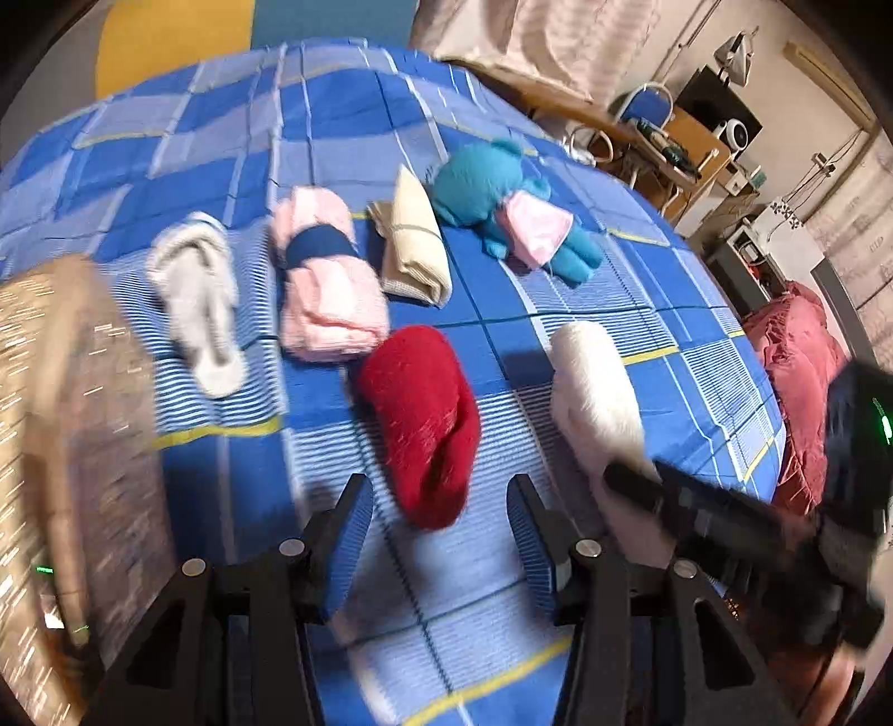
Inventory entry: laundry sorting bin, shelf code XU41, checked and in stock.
In the real world, how long is the fuzzy red sock roll seen at x=425, y=414? (Unit: cm) -> About 8.9 cm.
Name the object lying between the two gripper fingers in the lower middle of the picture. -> It is a fuzzy red rolled-up piece of fabric that looks like a sock.
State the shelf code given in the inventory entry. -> Shelf code XU41
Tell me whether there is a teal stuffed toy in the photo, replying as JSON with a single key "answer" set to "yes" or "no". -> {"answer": "yes"}
How broad is the fuzzy red sock roll seen at x=425, y=414? (Unit: cm) -> My estimate is 4.6 cm.
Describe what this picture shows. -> A black gripper reaches over a bed with a blue checked cover, where several rolled or folded cloth items and a soft toy are laid out.
